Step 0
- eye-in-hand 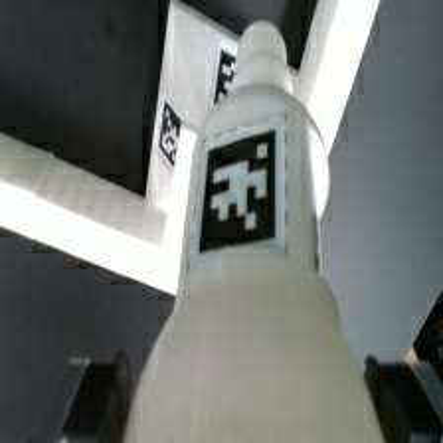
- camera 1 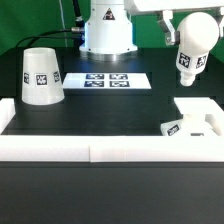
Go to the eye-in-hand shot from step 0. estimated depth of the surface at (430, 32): 203 mm
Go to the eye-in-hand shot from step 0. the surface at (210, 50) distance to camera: 185 mm
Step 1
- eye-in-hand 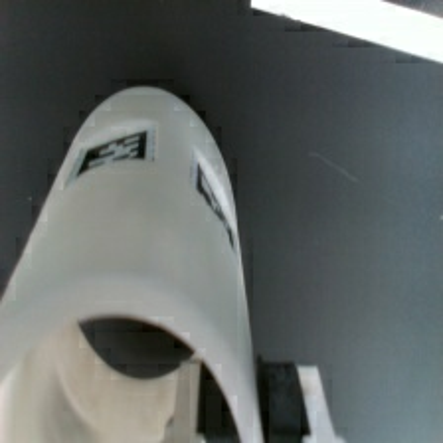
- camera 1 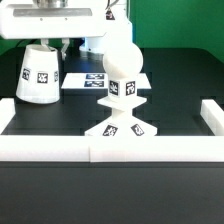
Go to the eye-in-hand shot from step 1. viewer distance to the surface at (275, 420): 74 mm
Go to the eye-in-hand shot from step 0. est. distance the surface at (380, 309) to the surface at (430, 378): 224 mm
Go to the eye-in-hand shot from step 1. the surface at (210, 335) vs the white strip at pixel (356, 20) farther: the white strip at pixel (356, 20)
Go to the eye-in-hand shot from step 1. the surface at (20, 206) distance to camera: 160 mm
